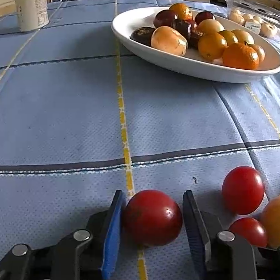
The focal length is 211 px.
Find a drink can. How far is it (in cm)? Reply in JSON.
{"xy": [31, 8], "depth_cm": 28.0}
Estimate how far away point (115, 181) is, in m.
0.141
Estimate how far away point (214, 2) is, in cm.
117.3
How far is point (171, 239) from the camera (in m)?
0.106
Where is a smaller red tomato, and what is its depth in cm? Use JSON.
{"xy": [249, 231], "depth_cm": 10.4}
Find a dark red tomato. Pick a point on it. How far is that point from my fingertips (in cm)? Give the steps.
Where the fingertips would meet: pixel (154, 197), depth ≈ 13.1 cm
Dark red tomato: pixel (152, 216), depth ≈ 10.2 cm
Forward = object depth - fingertip depth = 10.2 - 13.1 = -2.9 cm
Right of the fingertips ≈ -0.1 cm
Down from the fingertips ≈ 0.3 cm
Straight-line distance = √(forward² + right² + down²) = √((-2.9)² + (-0.1)² + 0.3²) = 2.9 cm
